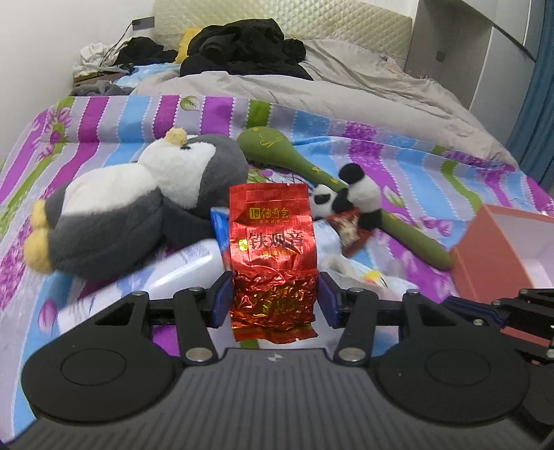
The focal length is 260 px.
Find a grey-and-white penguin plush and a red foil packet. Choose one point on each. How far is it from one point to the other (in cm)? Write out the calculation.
Grey-and-white penguin plush: at (99, 224), depth: about 21.9 cm
Red foil packet: at (274, 257), depth: about 15.3 cm
Gap across the image: about 17.9 cm
Depth gap = 21.9 - 15.3 = 6.6 cm
Total distance = sqrt(gap across the image^2 + depth gap^2) = sqrt(17.9^2 + 6.6^2) = 19.1 cm
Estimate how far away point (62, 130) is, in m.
0.471
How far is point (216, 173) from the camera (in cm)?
30.9
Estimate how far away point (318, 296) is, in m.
0.137
